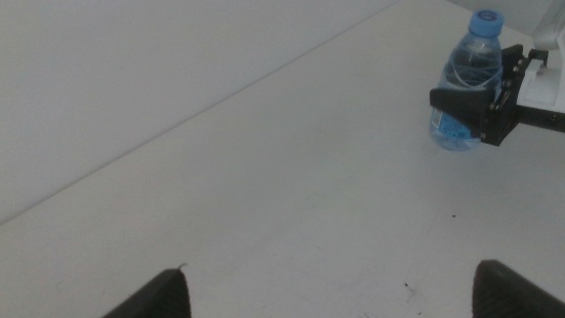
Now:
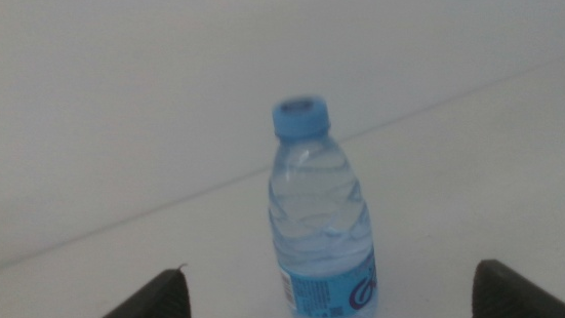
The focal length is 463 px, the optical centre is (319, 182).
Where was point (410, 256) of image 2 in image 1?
[306, 219]
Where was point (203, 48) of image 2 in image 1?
[102, 47]
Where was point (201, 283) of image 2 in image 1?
[146, 261]
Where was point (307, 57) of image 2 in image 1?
[198, 39]
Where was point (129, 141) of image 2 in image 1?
[42, 139]
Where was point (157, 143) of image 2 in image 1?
[68, 135]
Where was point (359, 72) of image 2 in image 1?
[245, 44]
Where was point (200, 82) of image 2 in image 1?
[102, 77]
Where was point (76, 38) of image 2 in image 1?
out of view
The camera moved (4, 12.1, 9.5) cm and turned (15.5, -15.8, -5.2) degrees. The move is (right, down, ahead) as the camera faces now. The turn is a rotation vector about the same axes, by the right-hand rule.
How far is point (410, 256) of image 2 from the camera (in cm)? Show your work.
Match in image 1: (306, 219)
Lens distortion: small
With the camera's turn undone = (306, 219) rotated by (-15.5, 15.8, 5.2) degrees = (430, 360)
Shift in y = 360 − 256 = 104 px
Pixels from centre = 360 − 182 = 178 px
Depth = (focal length × move down − pixels from centre × move ahead) ÷ shift = (463 × 12.1 − 178 × 9.5) ÷ 104 = (5602.3 − 1691) ÷ 104 = 3911.3 ÷ 104 = 37.6 cm
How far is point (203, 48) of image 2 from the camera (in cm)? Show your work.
Match in image 1: (102, 47)
Lens distortion: small
With the camera's turn undone = (102, 47) rotated by (-15.5, 15.8, 5.2) degrees = (255, 170)
Shift in y = 170 − 48 = 122 px
Pixels from centre = 170 − 182 = -12 px
Depth = (focal length × move down − pixels from centre × move ahead) ÷ shift = (463 × 12.1 − (-12) × 9.5) ÷ 122 = (5602.3 − (-114)) ÷ 122 = 5716.3 ÷ 122 = 46.9 cm
